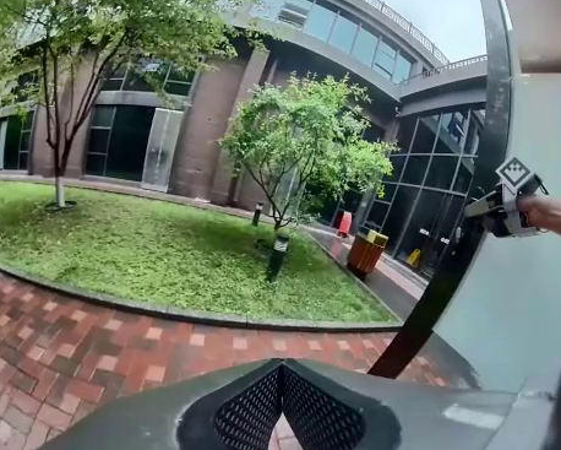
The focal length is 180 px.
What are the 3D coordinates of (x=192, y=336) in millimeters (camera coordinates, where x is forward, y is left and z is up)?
(985, 577, -709)

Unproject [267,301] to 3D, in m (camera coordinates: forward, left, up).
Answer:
(1.586, 0.118, -0.694)

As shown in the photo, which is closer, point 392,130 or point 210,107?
point 210,107

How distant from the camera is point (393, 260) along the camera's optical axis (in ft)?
15.79

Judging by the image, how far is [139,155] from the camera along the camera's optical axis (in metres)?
4.95

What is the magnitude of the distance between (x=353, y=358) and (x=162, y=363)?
1.34 m

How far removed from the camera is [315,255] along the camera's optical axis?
11.191ft

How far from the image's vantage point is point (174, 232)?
2503 mm

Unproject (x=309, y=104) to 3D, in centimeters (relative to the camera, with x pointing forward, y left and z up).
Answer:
(208.0, -34.2, 144.9)

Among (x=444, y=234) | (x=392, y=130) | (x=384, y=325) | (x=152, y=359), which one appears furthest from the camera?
(x=392, y=130)

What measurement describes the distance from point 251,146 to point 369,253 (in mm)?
2309

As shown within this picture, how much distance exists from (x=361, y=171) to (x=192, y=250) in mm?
2394

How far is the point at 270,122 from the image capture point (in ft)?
7.90

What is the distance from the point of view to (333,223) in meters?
7.29

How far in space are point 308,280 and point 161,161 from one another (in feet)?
18.69

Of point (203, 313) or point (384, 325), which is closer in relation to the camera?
point (203, 313)

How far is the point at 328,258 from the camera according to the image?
3.47 metres

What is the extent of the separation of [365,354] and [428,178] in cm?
556.3

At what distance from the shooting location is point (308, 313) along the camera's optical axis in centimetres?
155.9

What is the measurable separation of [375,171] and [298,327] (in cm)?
216.6

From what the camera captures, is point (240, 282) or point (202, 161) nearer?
point (240, 282)

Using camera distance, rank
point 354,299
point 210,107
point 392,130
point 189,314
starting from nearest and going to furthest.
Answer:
point 189,314 → point 354,299 → point 210,107 → point 392,130

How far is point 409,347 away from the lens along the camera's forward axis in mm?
446
